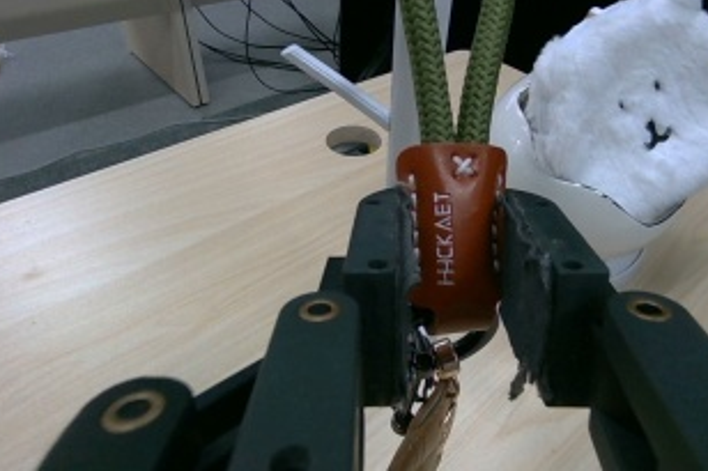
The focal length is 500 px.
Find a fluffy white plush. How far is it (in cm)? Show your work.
Pixel: (635, 109)
Edges: (581, 21), (697, 187)
Apparent size = sqrt((697 - 581)**2 + (187 - 21)**2) = 203 px
Actual size ~ 12.0 cm
Distance = focal length * actual size / apparent size = 500 * 12.0 / 203 = 29.6 cm
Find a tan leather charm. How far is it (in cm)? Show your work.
Pixel: (451, 173)
Edges: (450, 143), (450, 331)
Apparent size = 331 - 143 = 188 px
Actual size ~ 3.5 cm
Distance = focal length * actual size / apparent size = 500 * 3.5 / 188 = 9.3 cm
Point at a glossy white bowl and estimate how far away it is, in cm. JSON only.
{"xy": [619, 235], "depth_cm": 28.3}
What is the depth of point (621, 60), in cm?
27.6
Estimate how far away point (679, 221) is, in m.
0.397
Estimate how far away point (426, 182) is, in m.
0.093
